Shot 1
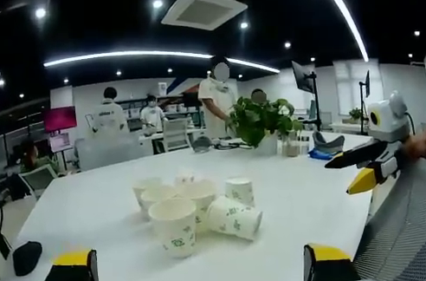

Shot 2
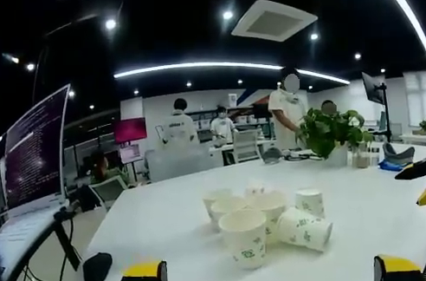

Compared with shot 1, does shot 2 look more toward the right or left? left
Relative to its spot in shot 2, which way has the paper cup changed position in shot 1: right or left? left
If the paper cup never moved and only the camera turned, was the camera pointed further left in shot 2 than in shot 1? yes
